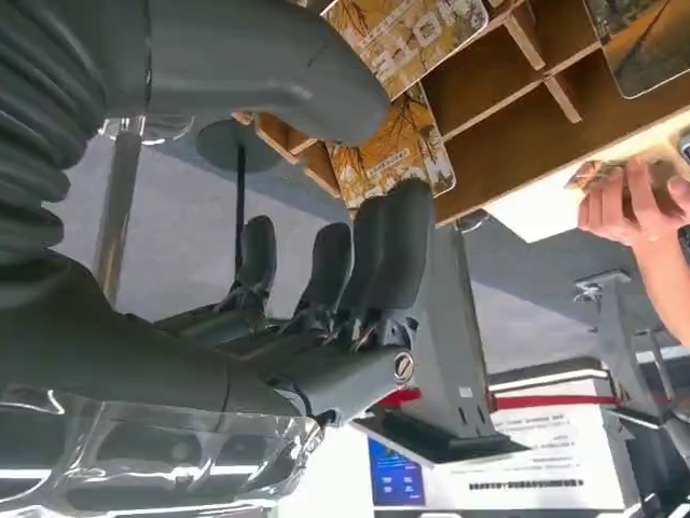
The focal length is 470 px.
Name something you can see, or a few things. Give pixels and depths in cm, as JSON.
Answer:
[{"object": "yellow patterned card", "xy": [394, 147], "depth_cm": 19.7}]

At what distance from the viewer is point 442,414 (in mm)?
1178

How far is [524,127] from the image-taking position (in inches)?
7.62

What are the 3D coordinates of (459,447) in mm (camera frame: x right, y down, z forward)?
(283, 463, 1120)

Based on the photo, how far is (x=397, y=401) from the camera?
1268mm

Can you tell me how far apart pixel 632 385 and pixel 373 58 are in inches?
131.57

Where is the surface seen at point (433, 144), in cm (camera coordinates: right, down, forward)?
(3.6, -4.6, 18.5)

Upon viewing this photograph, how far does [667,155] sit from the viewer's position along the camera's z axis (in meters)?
0.42

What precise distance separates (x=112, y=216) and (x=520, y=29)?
48.32 inches

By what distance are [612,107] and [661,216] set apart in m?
0.33

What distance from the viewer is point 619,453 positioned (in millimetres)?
5094

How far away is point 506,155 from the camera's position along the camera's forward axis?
0.20m

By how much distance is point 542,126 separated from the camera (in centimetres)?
18.7

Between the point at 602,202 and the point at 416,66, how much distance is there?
0.36m

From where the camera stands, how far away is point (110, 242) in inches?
46.63
